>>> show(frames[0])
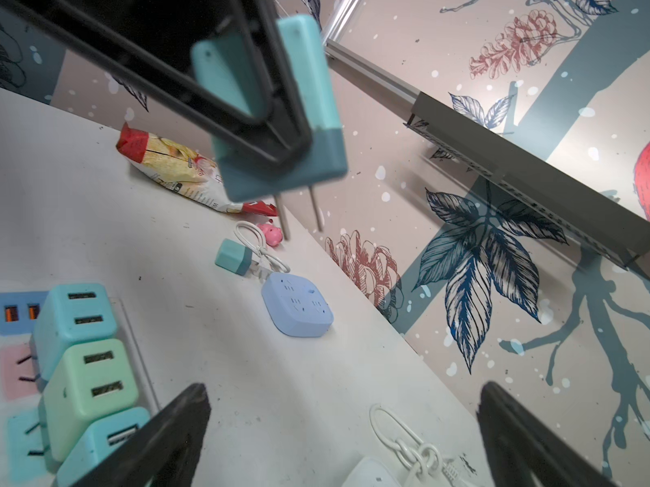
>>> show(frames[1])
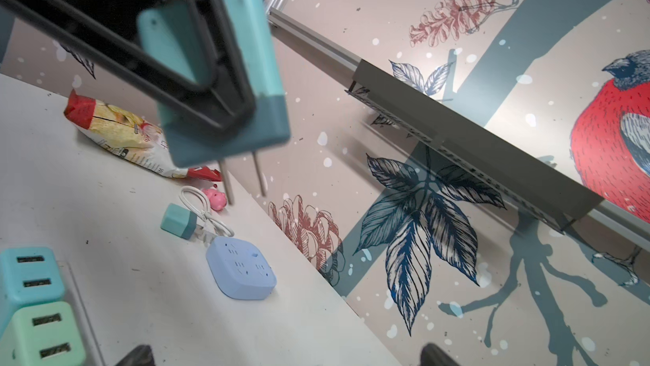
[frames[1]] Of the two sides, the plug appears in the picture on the left.
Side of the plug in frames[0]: left.
